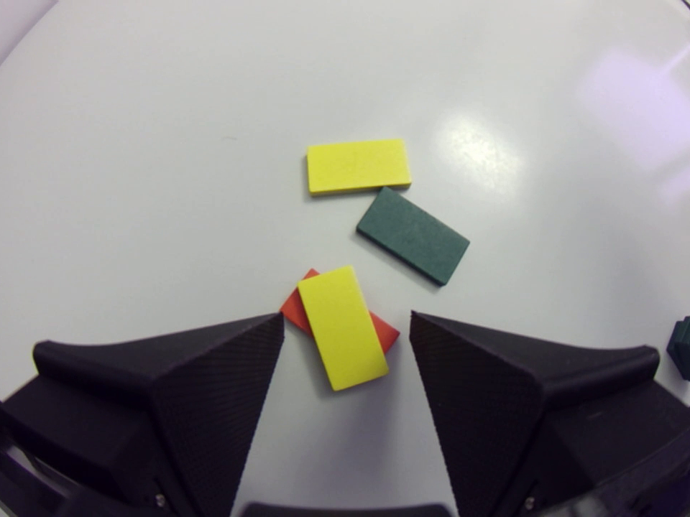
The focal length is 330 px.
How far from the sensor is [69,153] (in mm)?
140

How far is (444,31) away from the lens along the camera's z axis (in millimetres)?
149

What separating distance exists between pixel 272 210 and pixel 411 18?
14.0 centimetres

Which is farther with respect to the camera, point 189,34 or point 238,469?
point 189,34

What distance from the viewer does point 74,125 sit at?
0.14 meters

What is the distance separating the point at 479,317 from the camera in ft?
0.41

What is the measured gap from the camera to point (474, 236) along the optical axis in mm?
129

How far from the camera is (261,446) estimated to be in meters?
0.12

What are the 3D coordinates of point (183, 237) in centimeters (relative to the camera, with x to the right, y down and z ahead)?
(-7.1, -0.8, 13.1)

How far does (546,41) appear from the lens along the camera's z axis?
0.15m

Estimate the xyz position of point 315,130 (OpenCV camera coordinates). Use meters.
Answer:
(-0.013, -0.057, 0.138)

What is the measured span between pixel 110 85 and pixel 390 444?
0.25 m

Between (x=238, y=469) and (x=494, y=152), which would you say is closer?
(x=238, y=469)

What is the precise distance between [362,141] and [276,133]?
0.04 m

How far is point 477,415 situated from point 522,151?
0.12 m

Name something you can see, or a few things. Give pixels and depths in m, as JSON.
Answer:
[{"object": "green brick", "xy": [413, 235], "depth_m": 0.125}, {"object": "red brick", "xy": [295, 310], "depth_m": 0.121}, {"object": "yellow brick", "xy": [343, 338], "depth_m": 0.114}]

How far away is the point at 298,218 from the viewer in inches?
5.17

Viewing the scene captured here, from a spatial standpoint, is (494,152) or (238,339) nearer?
(238,339)
